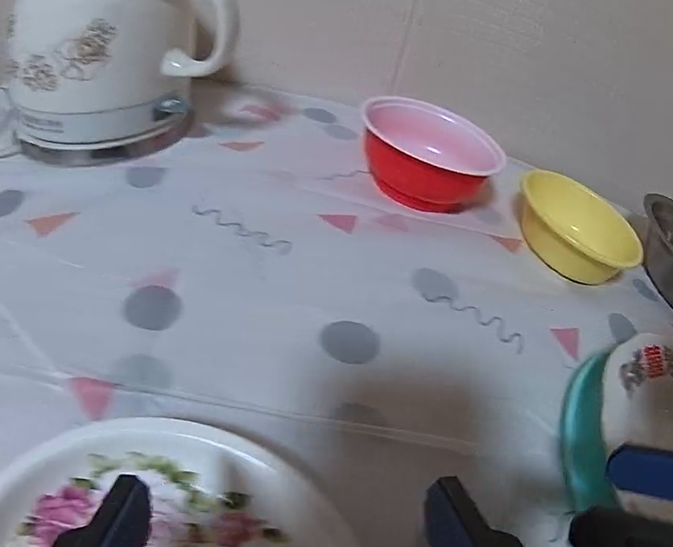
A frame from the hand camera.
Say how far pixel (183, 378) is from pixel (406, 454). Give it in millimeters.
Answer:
116
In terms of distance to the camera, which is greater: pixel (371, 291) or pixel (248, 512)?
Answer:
pixel (371, 291)
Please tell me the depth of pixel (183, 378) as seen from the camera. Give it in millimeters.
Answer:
228
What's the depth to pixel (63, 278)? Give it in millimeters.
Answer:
256
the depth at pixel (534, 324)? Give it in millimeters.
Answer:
325
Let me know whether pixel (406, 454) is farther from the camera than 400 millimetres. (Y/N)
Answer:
N
